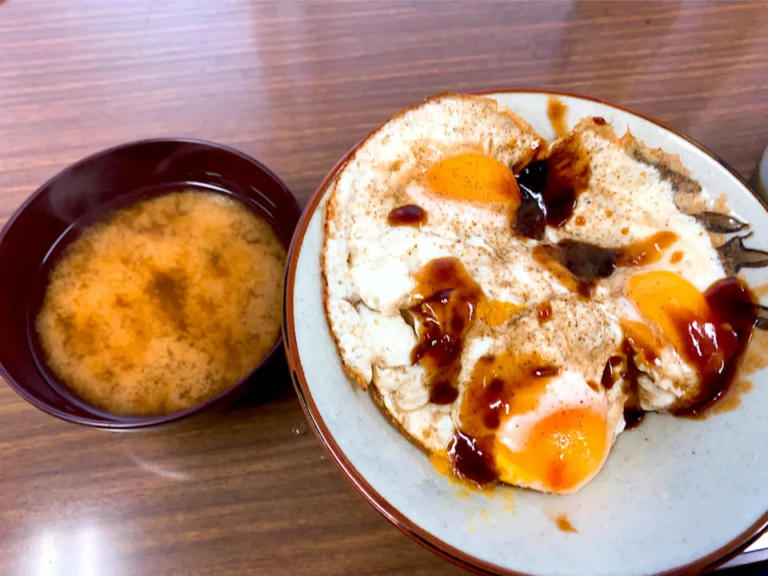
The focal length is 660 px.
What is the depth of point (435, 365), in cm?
24.3
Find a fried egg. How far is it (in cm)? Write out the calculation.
Location: (522, 296)
Opposite edges: (327, 210), (727, 376)
Size in pixels = √((727 − 327)² + (376 − 210)²) = 433 px
Physical size ≈ 16.5 cm
Distance from the camera = focal length × physical size / size in pixels = 660 × 16.5 / 433 = 25.2 cm
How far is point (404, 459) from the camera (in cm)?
23.0
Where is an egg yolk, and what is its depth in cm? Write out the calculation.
Location: (558, 451)
Opposite edges: (499, 476), (606, 430)
Size in pixels = √((606 − 499)² + (476 − 430)²) = 116 px
Physical size ≈ 4.1 cm
Distance from the camera = focal length × physical size / size in pixels = 660 × 4.1 / 116 = 23.3 cm
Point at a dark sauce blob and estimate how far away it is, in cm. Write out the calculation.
Location: (444, 323)
Opposite edges: (439, 403), (447, 258)
Size in pixels = √((447 − 439)² + (403 − 258)²) = 145 px
Physical size ≈ 5.4 cm
Distance from the camera = focal length × physical size / size in pixels = 660 × 5.4 / 145 = 24.6 cm
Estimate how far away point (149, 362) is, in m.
0.262
